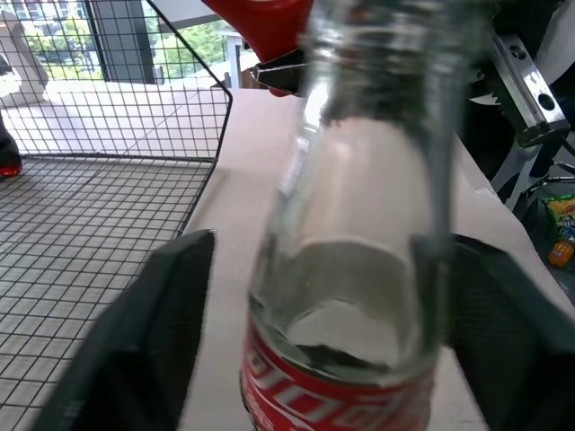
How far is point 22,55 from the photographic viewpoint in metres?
0.513

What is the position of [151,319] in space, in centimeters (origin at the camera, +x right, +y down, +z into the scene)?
(-2.3, 1.7, 6.1)

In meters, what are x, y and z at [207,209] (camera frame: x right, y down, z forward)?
(-0.068, -0.007, 0.301)

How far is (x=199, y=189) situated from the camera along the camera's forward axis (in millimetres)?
325

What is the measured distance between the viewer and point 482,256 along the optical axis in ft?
0.252

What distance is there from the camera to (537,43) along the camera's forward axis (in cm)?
13.4

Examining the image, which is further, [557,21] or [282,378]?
[557,21]

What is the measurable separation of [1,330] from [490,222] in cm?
34.6

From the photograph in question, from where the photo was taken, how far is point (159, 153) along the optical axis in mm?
384

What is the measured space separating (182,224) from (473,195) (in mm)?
257

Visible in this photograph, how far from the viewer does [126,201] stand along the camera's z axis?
1.024 feet

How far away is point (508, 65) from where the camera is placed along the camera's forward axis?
12.2 cm

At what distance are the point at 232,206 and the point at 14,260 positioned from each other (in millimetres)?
160

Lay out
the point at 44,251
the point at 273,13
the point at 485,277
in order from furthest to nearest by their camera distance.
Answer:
the point at 44,251
the point at 273,13
the point at 485,277

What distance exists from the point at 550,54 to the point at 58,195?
0.363 m

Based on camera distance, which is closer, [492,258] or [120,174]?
[492,258]

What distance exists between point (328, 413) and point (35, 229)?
0.291 m

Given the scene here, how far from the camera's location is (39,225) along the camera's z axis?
281 millimetres

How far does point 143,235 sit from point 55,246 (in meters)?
0.063

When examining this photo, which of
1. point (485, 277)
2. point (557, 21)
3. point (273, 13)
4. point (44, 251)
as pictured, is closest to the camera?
point (485, 277)

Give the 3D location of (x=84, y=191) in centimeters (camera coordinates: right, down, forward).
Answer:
(-18.8, -2.4, 32.5)

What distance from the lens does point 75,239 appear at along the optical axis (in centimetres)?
26.8

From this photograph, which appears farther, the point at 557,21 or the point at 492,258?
the point at 557,21
